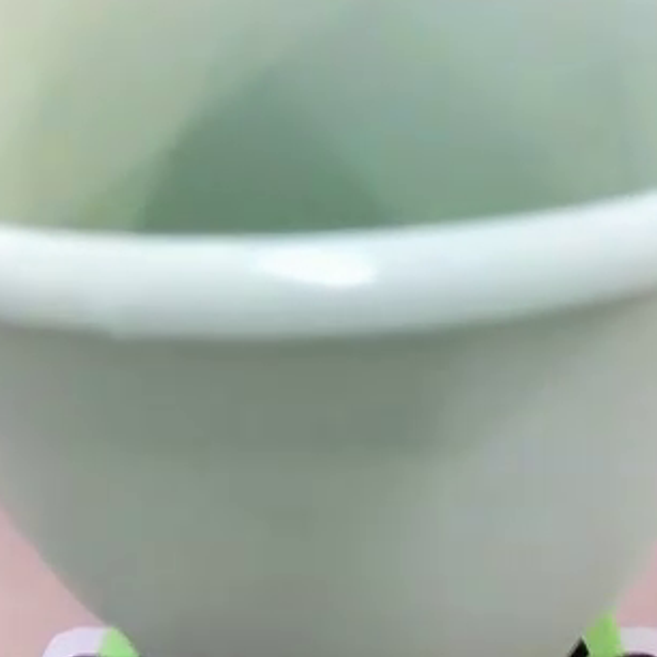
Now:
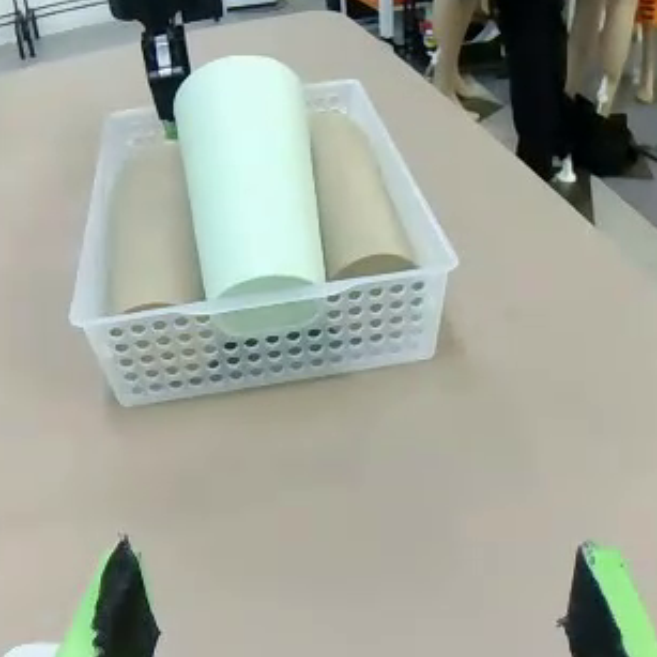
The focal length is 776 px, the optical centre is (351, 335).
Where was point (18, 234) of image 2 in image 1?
hidden
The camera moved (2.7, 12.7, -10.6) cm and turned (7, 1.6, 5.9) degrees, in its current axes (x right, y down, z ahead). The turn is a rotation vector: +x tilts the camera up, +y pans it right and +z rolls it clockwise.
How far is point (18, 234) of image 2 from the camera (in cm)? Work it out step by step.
Same point in image 1: hidden, so can't triangulate
Estimated depth ~ 60.5 cm
